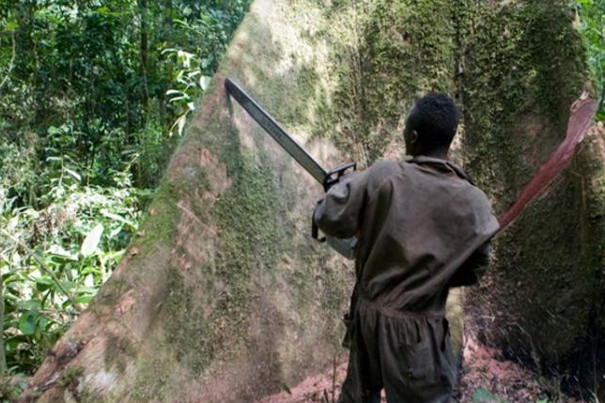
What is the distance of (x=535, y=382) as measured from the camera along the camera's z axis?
103 inches

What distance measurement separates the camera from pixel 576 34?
2.70 metres

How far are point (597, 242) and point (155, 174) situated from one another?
6.16 m

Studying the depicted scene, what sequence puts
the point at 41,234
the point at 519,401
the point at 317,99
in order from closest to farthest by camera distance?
1. the point at 519,401
2. the point at 317,99
3. the point at 41,234

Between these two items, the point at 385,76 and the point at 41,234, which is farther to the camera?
the point at 41,234

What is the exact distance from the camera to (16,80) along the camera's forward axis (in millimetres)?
8017

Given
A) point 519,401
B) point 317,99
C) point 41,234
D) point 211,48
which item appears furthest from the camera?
point 211,48

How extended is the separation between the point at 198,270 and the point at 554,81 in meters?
2.20

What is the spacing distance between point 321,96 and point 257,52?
467 mm

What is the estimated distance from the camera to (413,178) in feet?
6.35

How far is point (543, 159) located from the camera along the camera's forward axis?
2787 millimetres

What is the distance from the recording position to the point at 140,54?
915 cm

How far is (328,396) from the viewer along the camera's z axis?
2.69m

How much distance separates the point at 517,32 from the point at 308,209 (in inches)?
64.5

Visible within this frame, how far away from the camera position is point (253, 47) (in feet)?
9.90

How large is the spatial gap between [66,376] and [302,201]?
148 centimetres

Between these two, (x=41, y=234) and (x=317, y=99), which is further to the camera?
(x=41, y=234)

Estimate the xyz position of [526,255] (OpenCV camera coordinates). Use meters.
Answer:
(1.30, 0.31, 2.82)

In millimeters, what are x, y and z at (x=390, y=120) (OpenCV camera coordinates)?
(565, -515, 3234)

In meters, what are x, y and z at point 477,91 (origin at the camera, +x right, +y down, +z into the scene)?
(1.09, -0.69, 3.10)

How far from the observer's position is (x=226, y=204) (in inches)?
110

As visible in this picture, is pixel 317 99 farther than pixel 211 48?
No

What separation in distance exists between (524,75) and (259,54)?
1558mm
